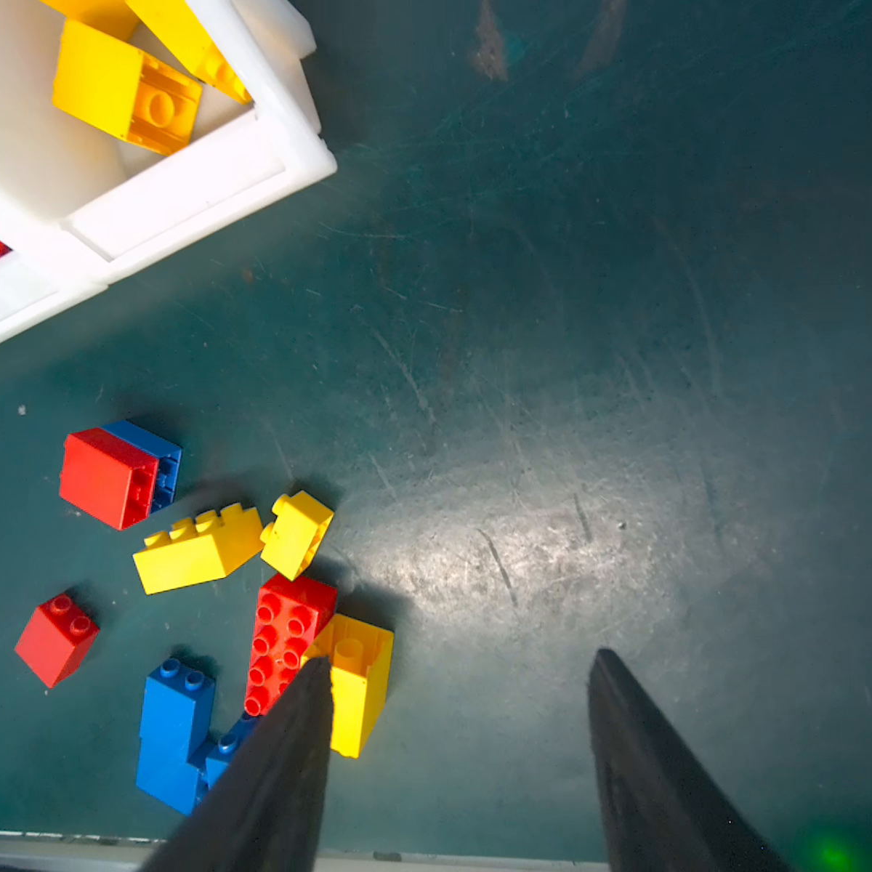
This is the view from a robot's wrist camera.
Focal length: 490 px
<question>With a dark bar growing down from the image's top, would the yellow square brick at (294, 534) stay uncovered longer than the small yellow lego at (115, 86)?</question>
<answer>yes</answer>
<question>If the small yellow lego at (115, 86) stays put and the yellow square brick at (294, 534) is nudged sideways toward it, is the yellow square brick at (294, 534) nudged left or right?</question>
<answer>left</answer>
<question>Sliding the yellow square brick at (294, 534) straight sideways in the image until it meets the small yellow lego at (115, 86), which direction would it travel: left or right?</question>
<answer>left</answer>
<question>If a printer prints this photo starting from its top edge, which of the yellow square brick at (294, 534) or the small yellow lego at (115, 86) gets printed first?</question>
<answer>the small yellow lego</answer>
